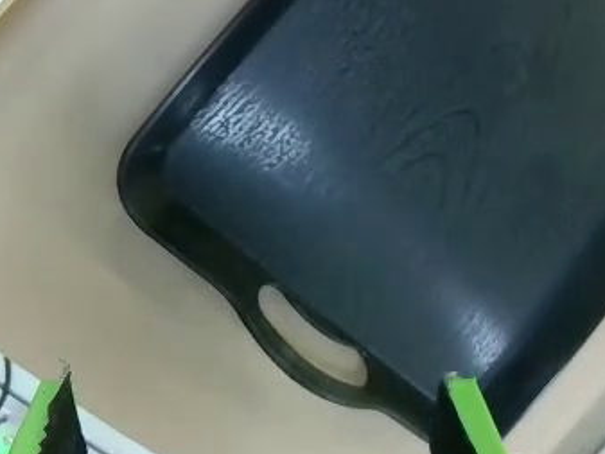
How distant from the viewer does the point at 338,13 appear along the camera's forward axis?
1.048ft

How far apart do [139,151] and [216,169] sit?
41mm

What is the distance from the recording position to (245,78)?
0.315m

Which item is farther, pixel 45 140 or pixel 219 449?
pixel 219 449

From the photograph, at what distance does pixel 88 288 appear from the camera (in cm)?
32.6

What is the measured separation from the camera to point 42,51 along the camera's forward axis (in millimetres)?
292

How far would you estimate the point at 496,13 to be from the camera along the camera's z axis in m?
0.343

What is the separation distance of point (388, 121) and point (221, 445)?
8.24 inches

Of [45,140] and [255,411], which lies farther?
[255,411]

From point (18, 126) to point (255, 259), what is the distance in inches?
5.49

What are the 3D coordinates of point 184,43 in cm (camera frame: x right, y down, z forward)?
(-5.8, -9.1, 31.0)

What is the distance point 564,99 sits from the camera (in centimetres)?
36.7

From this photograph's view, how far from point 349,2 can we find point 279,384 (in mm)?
215

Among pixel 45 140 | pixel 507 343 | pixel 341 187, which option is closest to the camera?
pixel 45 140

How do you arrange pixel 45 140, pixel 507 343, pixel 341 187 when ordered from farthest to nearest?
pixel 507 343, pixel 341 187, pixel 45 140

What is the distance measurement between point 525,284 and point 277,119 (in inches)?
7.39

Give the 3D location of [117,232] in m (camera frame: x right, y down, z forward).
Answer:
(-0.094, 0.003, 0.323)

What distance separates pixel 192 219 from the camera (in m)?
0.322

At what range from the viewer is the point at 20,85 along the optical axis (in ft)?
0.961

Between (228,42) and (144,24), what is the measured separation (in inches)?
1.68

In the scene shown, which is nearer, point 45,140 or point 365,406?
point 45,140

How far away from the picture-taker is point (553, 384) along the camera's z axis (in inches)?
16.71

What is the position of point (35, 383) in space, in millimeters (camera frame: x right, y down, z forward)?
(-208, 124, 470)
